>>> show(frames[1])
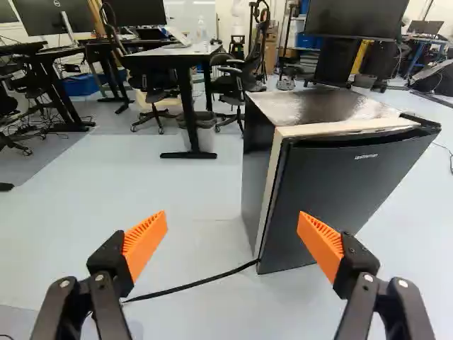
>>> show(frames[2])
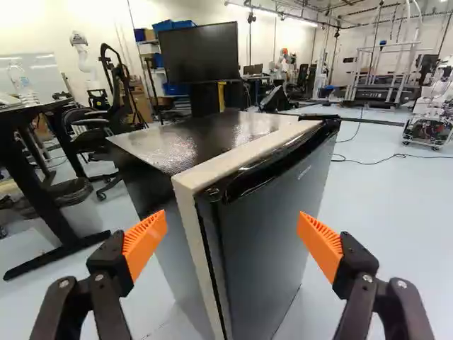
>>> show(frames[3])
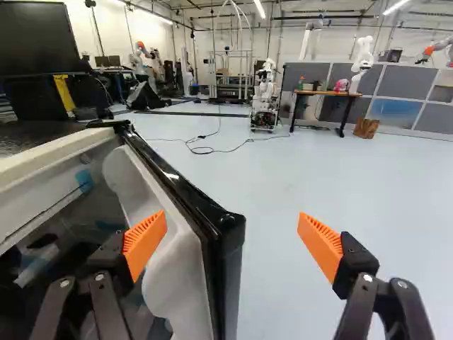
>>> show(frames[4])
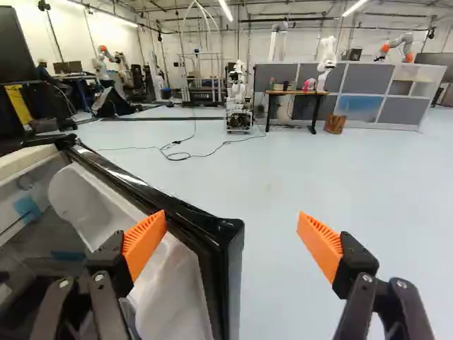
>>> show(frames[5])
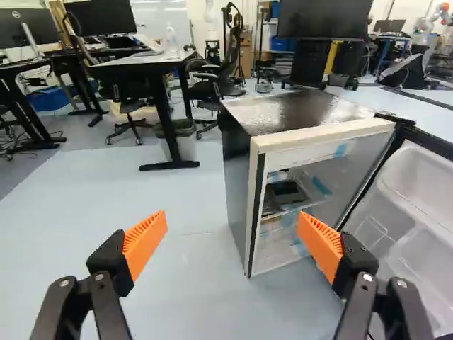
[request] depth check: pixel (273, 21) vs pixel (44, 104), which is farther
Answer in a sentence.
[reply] Pixel (273, 21) is the farther one.
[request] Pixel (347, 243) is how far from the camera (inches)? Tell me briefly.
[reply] Maybe 4.9 in.
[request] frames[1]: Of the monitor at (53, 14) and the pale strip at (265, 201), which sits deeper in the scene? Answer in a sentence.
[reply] The more distant is the monitor.
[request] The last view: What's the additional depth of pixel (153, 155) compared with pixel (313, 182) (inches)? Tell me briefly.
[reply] Roughly 37.9 in.
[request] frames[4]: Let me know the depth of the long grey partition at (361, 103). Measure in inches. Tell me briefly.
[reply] About 136.4 in.
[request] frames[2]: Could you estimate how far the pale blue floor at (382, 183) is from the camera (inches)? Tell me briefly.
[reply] 62.6 in.
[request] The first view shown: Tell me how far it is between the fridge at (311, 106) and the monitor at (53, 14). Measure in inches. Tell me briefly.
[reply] Around 101.5 in, point to point.
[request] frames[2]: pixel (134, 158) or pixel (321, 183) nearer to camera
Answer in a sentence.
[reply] Pixel (134, 158) is closer to the camera.
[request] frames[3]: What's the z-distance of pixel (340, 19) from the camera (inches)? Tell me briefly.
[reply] 229.9 in from the camera.
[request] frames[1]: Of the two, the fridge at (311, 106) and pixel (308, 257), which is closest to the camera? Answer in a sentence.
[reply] That's the fridge at (311, 106).
